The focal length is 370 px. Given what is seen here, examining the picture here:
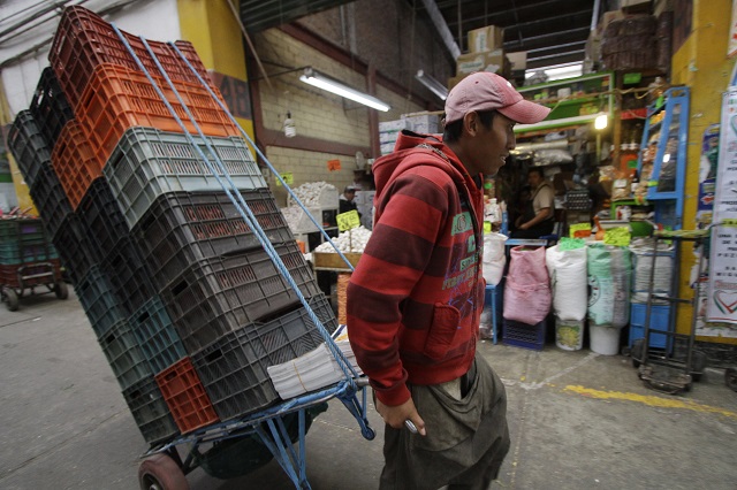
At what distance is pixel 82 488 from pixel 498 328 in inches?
156

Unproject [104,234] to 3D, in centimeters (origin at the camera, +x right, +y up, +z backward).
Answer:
(-140, 6, -197)

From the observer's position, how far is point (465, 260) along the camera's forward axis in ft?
4.23

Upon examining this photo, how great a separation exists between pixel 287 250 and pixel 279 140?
6676 mm

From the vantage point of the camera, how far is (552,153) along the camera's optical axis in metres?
7.83

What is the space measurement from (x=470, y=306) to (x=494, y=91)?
0.75m

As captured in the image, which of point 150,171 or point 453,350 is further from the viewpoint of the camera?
point 150,171

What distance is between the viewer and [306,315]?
2.00 m

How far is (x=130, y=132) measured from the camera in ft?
5.66

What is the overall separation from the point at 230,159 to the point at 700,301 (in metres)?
4.05

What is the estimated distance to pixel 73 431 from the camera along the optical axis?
119 inches

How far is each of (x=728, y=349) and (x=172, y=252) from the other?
4480 mm

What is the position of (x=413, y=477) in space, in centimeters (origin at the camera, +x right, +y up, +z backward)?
(16, -80, -127)

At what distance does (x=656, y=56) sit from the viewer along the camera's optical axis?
4391mm

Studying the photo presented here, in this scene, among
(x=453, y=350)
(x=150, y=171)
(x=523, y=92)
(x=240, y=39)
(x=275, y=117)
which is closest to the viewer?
(x=453, y=350)

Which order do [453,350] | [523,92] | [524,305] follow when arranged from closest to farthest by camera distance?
[453,350] < [524,305] < [523,92]

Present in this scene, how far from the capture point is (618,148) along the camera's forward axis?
493 centimetres

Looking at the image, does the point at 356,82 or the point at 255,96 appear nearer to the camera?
the point at 255,96

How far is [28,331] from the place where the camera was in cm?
542

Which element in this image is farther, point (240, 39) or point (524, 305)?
point (240, 39)

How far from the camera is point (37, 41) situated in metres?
8.15

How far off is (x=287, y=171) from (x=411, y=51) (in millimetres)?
8208

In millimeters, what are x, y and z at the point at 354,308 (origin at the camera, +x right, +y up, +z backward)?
(-42, -186, -1076)
